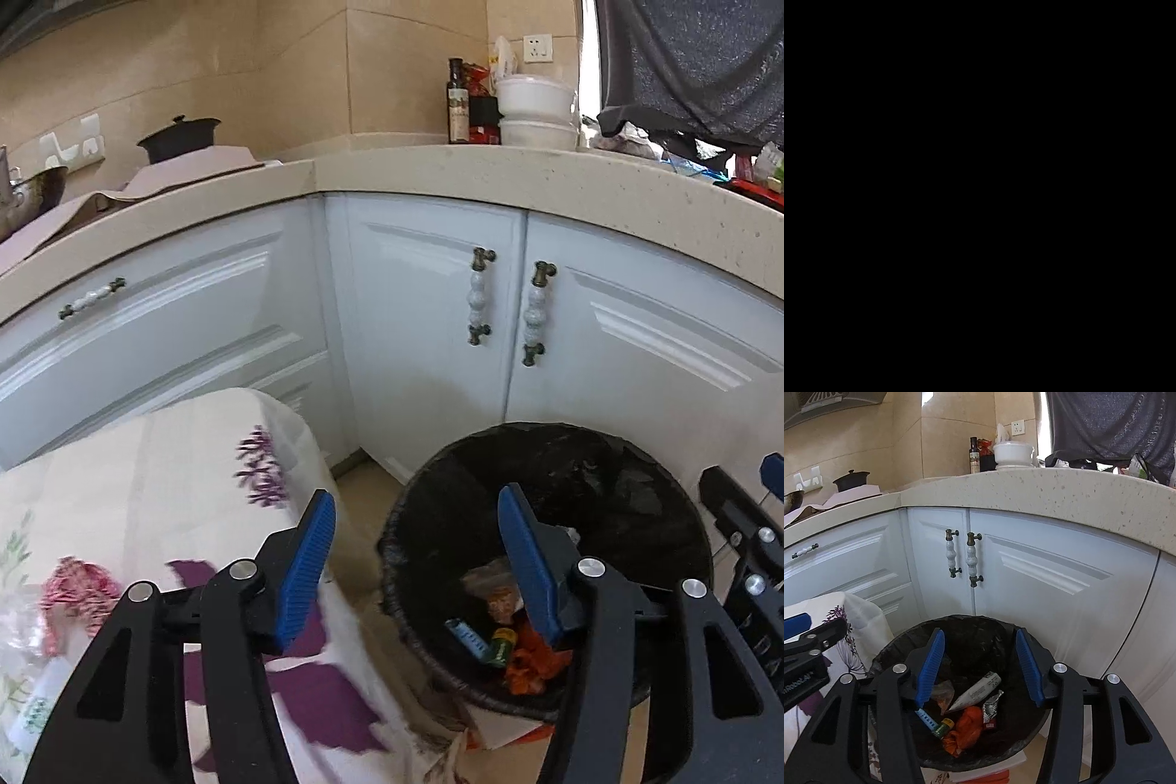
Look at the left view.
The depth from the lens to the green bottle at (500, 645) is 270 mm.
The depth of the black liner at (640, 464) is 287 mm.
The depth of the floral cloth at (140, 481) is 216 mm.
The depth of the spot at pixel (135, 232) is 397 mm.
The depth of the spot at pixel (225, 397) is 292 mm.
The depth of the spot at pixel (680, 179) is 170 mm.
